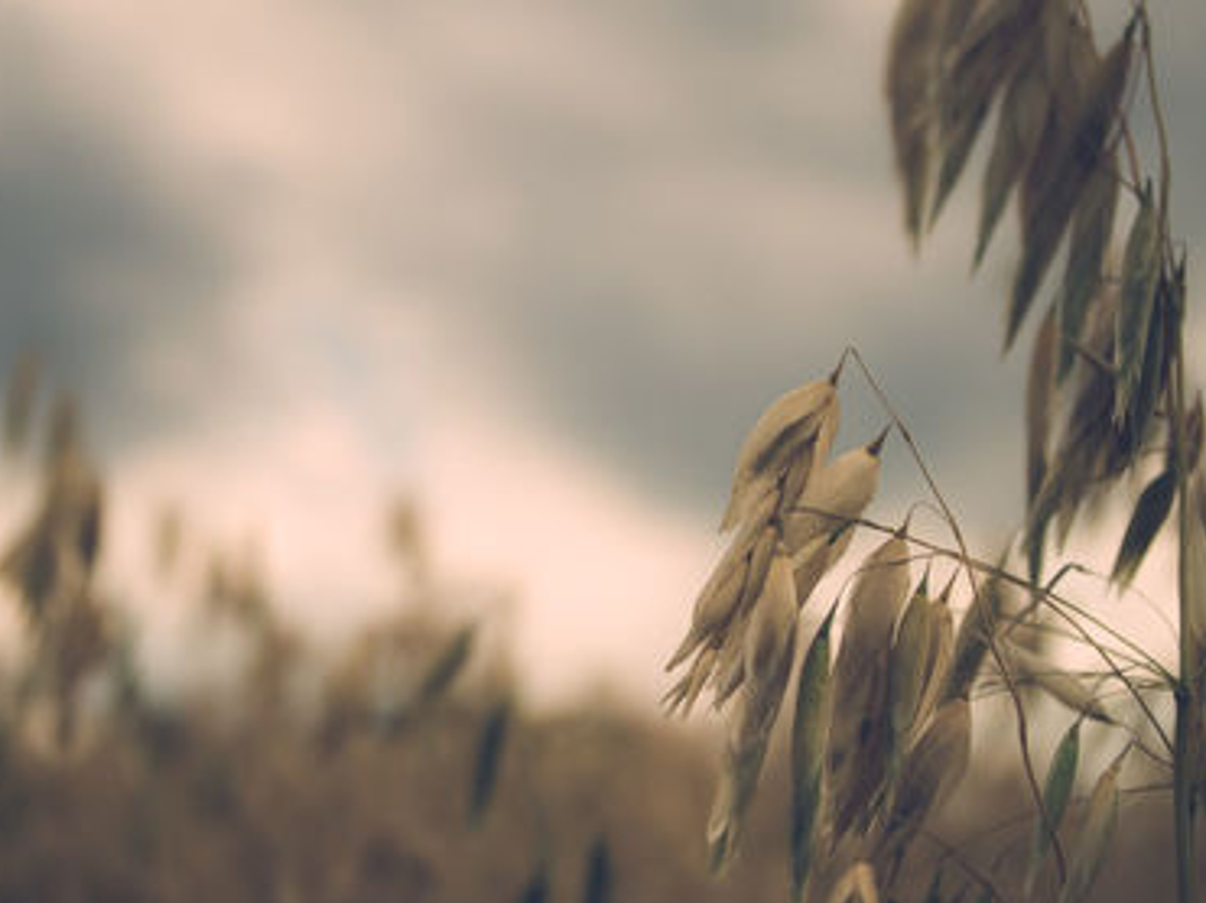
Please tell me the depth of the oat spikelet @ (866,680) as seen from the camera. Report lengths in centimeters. 12.4 centimeters
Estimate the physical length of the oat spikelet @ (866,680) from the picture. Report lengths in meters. 0.024 meters
